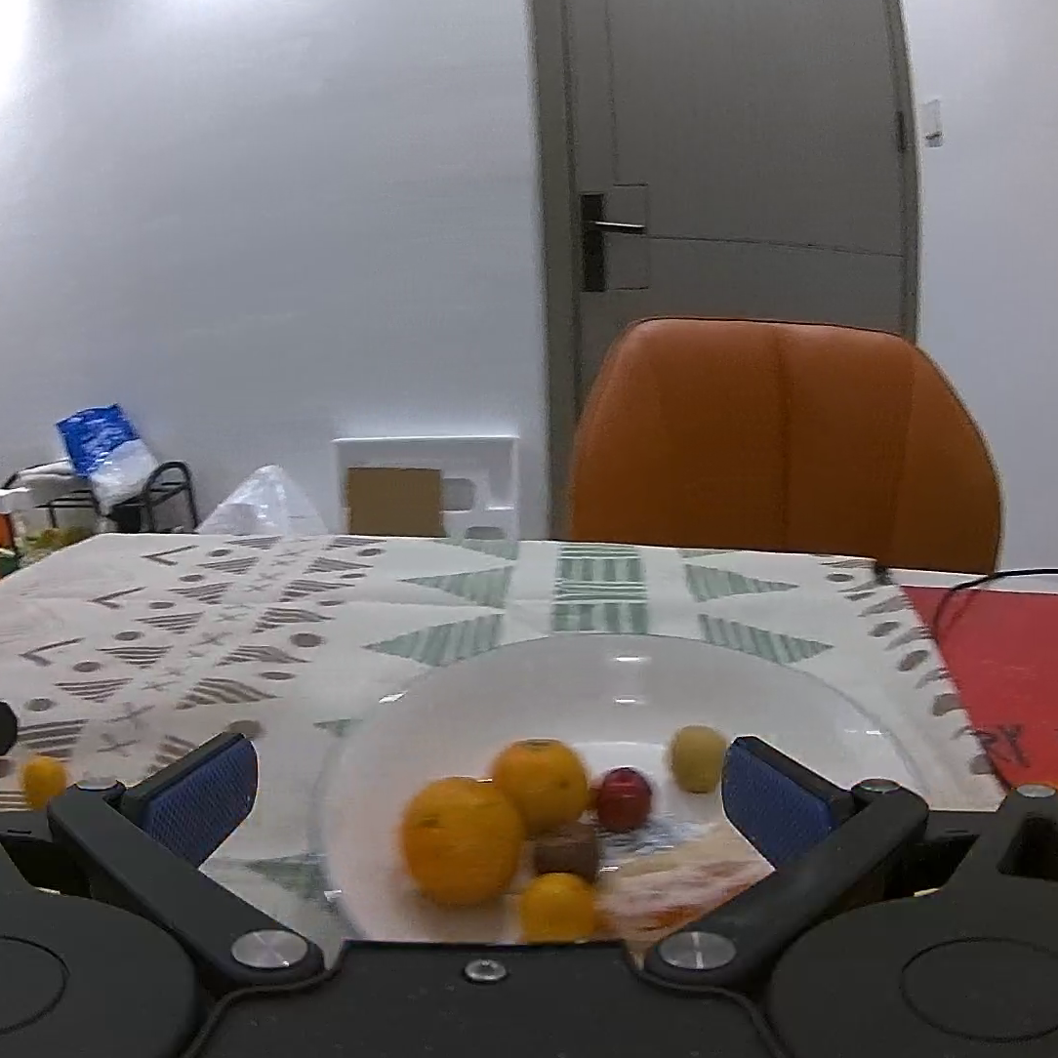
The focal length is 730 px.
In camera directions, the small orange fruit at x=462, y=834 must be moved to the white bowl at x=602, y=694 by 57 mm right, 26 mm up and 98 mm forward.
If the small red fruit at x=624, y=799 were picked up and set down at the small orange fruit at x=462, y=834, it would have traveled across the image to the left.
